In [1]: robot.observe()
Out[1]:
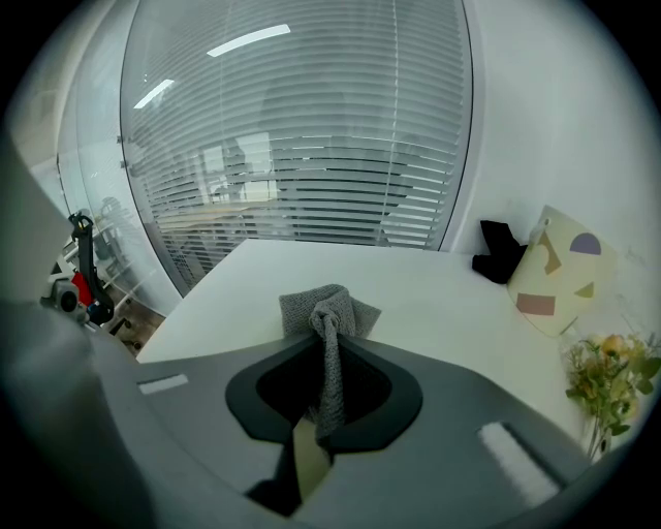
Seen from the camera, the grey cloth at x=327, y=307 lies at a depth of 118 mm.
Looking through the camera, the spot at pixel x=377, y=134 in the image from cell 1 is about 254 mm away.
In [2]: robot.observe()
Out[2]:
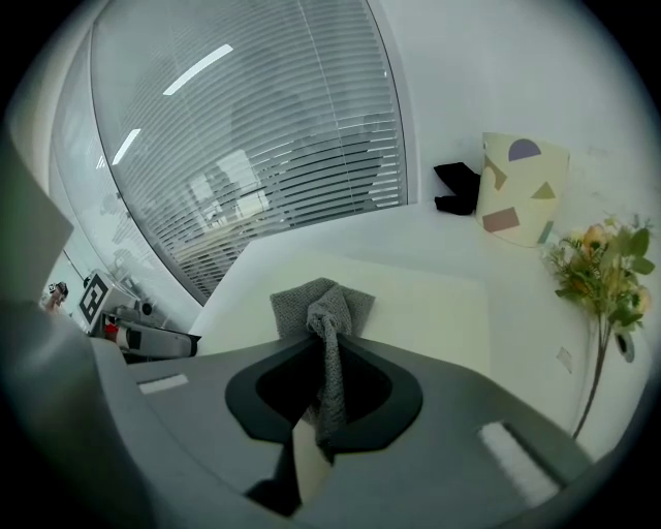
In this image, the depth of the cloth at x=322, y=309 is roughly 110 mm.
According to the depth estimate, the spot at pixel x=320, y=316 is 103 mm from the camera.
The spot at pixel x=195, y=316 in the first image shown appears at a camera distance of 181 mm.
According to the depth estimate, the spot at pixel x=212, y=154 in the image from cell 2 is 333 mm from the camera.
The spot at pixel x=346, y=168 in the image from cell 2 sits 382 mm from the camera.
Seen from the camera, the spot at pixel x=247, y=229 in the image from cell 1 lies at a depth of 413 mm.
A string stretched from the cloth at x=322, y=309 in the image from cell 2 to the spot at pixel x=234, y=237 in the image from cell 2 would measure 550 mm.
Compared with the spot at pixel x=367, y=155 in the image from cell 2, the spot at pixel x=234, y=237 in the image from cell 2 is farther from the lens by 160 mm.
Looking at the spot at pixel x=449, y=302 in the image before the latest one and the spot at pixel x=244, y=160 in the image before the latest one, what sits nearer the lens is the spot at pixel x=449, y=302 in the image before the latest one.
